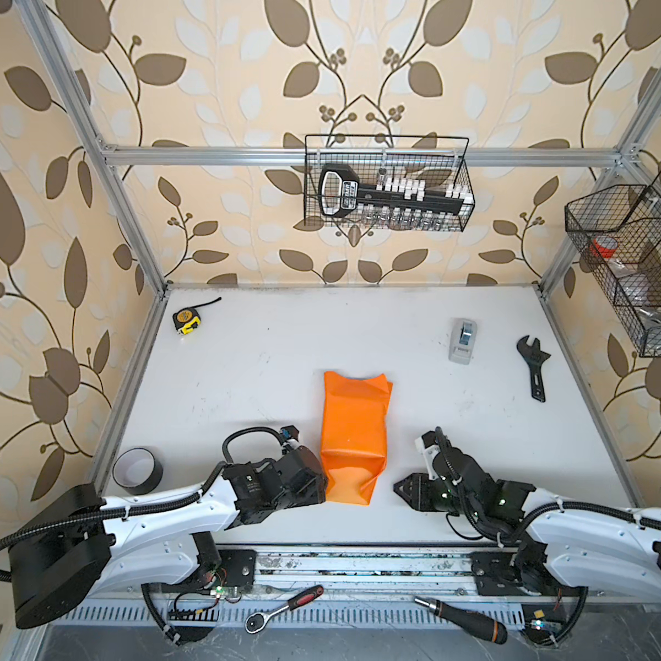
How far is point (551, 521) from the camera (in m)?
0.562
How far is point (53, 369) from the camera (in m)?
0.798
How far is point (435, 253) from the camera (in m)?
1.168
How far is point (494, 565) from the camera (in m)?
0.754
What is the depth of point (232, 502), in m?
0.568
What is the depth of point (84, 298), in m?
0.905
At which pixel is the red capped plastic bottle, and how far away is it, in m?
(605, 245), 0.890 m
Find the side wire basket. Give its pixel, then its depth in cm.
(653, 253), 81.6 cm
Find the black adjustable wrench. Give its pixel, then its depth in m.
(533, 353), 1.058 m
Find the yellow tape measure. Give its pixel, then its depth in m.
(185, 320), 1.104 m
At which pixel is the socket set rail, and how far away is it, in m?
(341, 195), 0.862 m
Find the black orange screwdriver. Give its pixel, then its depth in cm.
(484, 628), 68.1 cm
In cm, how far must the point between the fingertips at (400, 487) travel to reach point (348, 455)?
12.6
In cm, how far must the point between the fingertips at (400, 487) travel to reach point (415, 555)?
12.6
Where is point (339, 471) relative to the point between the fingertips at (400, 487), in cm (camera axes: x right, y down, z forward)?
-12.7, -2.4, 2.4
